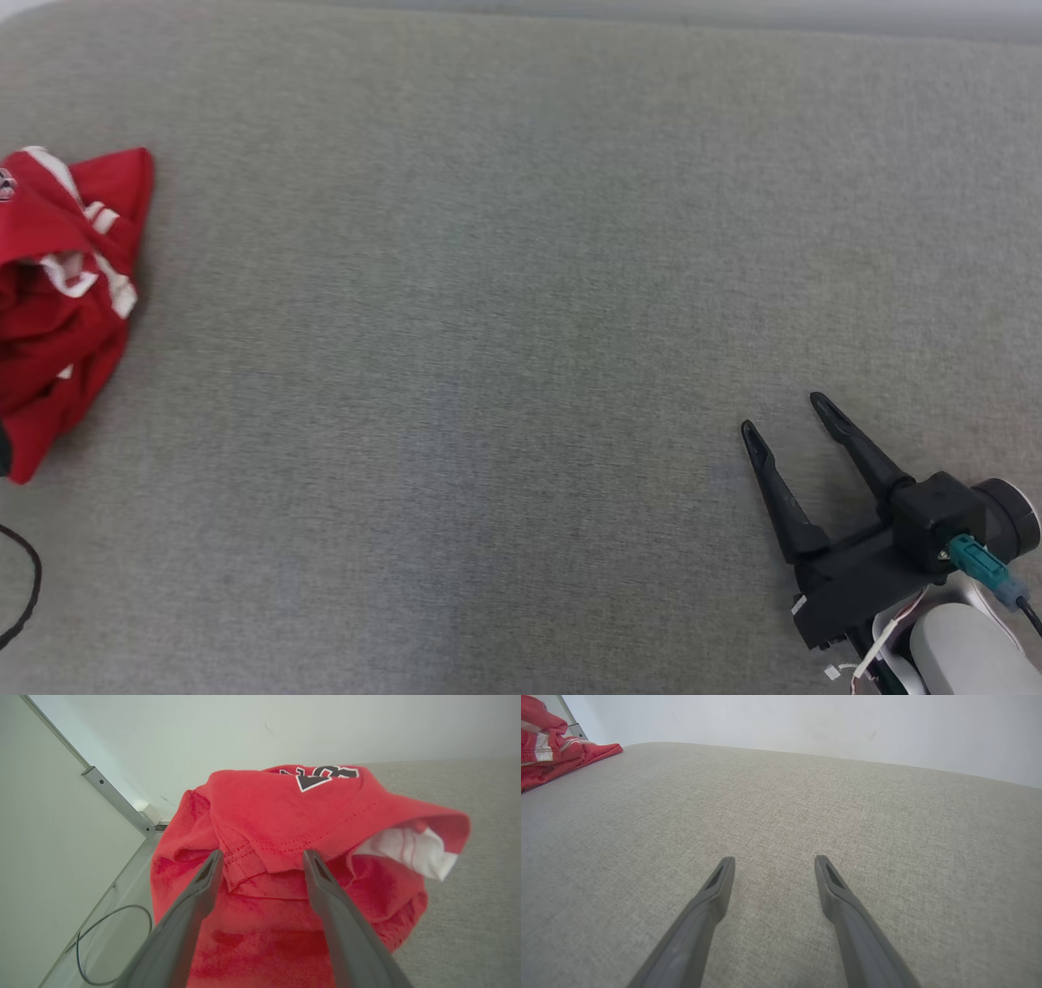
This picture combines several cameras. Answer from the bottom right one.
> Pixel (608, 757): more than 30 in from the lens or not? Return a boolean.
False
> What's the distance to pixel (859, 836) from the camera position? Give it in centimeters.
It's about 13.8 cm away.
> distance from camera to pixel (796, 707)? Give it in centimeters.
That's 45.4 cm.
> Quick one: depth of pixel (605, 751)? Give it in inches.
Roughly 14.0 in.
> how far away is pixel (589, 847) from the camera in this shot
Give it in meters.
The depth is 0.151 m.
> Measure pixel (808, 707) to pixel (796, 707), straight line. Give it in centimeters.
3.1 cm or so.
